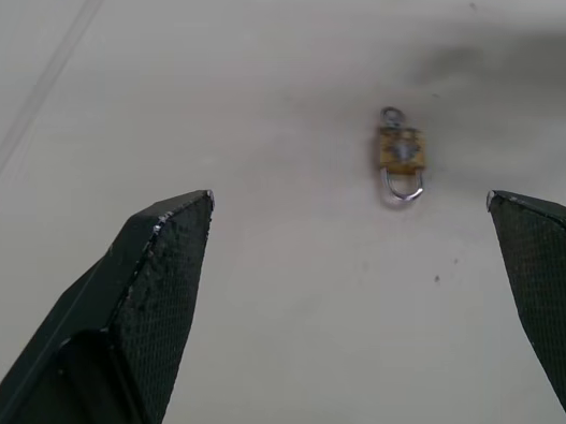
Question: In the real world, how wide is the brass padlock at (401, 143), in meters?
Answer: 0.022 m

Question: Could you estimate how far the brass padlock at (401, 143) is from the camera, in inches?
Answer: 8.2 in

